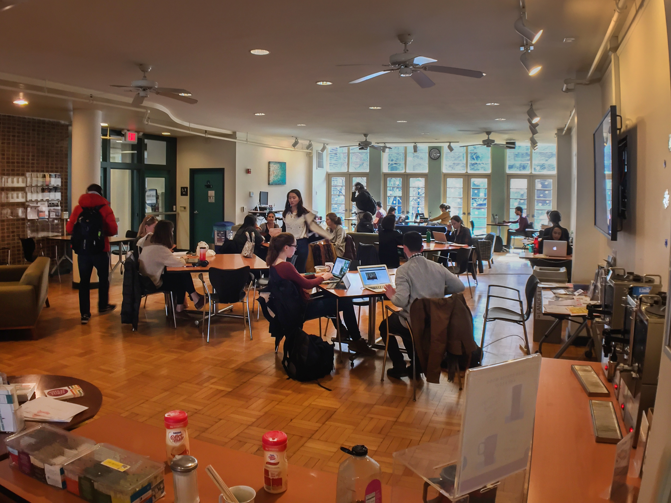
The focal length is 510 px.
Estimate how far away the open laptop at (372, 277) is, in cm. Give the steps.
Opposite edges: (360, 277), (389, 277)
Physical span ~ 28.5 cm
Apparent span = 389 - 360 = 29 px
Depth = focal length * physical span / apparent span = 510 * 28.5 / 29 = 501.2 cm
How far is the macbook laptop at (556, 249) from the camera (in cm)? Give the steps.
Opposite edges: (543, 248), (566, 248)
Physical span ~ 32.1 cm
Apparent span = 566 - 543 = 23 px
Depth = focal length * physical span / apparent span = 510 * 32.1 / 23 = 711.8 cm
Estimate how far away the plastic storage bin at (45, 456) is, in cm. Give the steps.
Opposite edges: (5, 439), (95, 443)
Physical span ~ 32.0 cm
Apparent span = sqrt((95 - 5)**2 + (443 - 439)**2) = 90 px
Depth = focal length * physical span / apparent span = 510 * 32.0 / 90 = 181.3 cm
